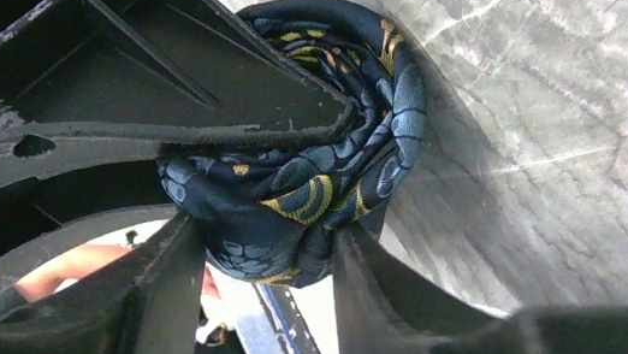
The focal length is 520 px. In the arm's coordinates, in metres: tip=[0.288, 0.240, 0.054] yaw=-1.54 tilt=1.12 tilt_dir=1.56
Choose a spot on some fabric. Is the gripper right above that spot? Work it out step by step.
Fabric: pixel (270, 200)
Spot straight below the gripper: (396, 167)
Gap right in the image ~ 0.009 m (as if seen from straight overhead; perspective puts the point's pixel left of the landing spot)
Gap up in the image ~ 0.021 m (as if seen from straight overhead; perspective puts the point's pixel below the landing spot)
Image right, in the arm's axes = (cos(yaw), sin(yaw)) = (cos(-1.54), sin(-1.54)) = (0.031, -1.000)
Image up, in the arm's axes = (-sin(yaw), cos(yaw)) = (1.000, 0.031)
Move = gap right * image right + gap up * image up = 0.009 * (0.031, -1.000) + 0.021 * (1.000, 0.031) = (0.021, -0.008) m
Target = tip + move = (0.288, 0.240) + (0.021, -0.008) = (0.309, 0.232) m
Length of the move = sqrt(0.021**2 + (-0.008)**2) = 0.022 m
Lined up (within 0.02 m)? 0.022 >= 0.02, so no
